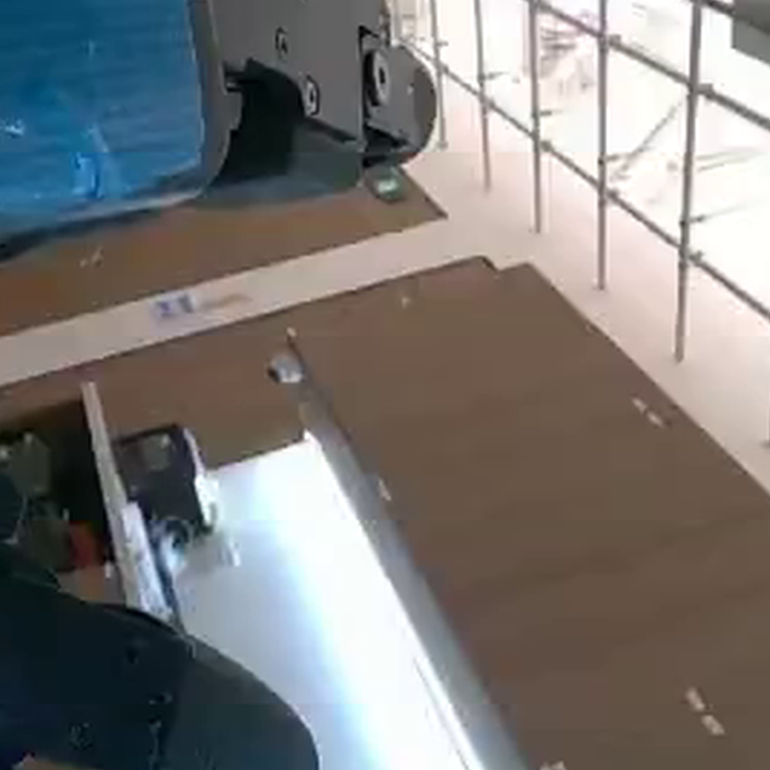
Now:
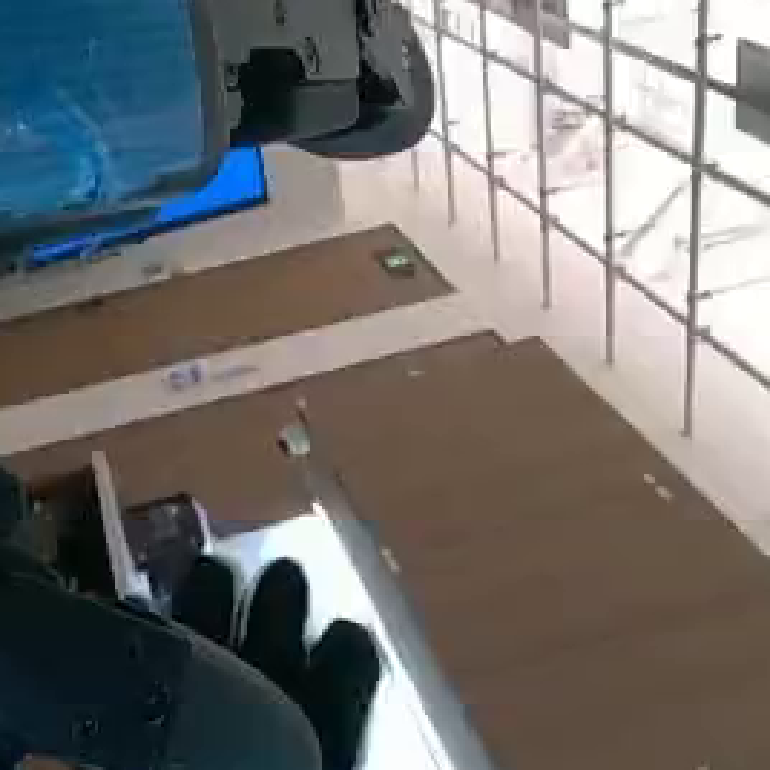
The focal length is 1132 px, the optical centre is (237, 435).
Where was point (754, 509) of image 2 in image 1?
[744, 436]
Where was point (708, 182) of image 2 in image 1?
[704, 104]
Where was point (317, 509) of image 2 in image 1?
[308, 438]
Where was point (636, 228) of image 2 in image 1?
[629, 151]
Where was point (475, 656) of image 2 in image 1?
[467, 583]
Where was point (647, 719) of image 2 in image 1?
[637, 644]
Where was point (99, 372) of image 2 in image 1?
[87, 302]
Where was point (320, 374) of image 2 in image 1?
[311, 302]
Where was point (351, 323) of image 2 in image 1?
[342, 250]
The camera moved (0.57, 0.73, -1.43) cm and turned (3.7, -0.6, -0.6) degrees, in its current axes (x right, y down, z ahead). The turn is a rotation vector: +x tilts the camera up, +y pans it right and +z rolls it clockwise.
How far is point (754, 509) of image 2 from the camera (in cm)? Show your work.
Match in image 1: (744, 436)
Lens distortion: small
With the camera's turn undone = (744, 436) rotated by (-3.7, 0.6, 0.6) degrees = (759, 515)
Shift in y = 515 - 509 = 6 px, too small to triangulate
Depth by eye: about 331.4 cm
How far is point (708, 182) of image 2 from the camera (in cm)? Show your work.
Match in image 1: (704, 104)
Lens distortion: small
With the camera's turn undone = (704, 104) rotated by (-3.7, 0.6, 0.6) degrees = (713, 186)
Shift in x = 713 - 708 = 5 px, too small to triangulate
Depth by eye: about 365.2 cm
